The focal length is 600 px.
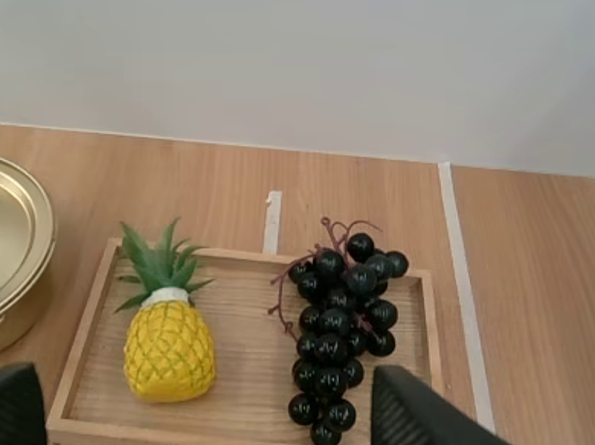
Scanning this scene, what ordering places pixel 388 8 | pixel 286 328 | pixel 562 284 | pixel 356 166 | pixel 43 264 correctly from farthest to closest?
pixel 356 166
pixel 562 284
pixel 388 8
pixel 286 328
pixel 43 264

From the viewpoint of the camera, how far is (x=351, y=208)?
54.9 cm

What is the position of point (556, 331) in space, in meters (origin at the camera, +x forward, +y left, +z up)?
(0.480, -0.206, -0.087)

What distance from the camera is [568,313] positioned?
493 millimetres

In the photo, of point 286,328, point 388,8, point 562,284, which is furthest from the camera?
point 562,284

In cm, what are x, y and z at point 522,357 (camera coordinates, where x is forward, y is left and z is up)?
(46.3, -17.3, -10.5)

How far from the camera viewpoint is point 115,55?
0.52 m

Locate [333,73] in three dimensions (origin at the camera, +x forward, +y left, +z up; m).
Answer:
(0.525, -0.031, 0.131)

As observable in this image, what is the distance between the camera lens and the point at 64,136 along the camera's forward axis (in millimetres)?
582

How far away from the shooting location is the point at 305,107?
55.4 cm

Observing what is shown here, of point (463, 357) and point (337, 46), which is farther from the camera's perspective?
point (337, 46)

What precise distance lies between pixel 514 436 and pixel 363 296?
0.14m

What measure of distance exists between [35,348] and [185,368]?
0.458ft

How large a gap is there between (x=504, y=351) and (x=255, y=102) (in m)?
0.30

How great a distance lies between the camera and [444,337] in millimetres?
468

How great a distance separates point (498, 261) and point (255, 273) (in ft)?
0.70

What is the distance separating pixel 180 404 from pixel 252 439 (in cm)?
5.5

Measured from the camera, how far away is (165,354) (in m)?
0.37

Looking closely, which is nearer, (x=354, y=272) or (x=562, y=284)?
(x=354, y=272)

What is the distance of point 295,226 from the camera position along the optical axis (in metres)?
0.53

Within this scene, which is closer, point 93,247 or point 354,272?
point 354,272

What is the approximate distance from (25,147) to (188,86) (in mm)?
175

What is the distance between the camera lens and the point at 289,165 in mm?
578
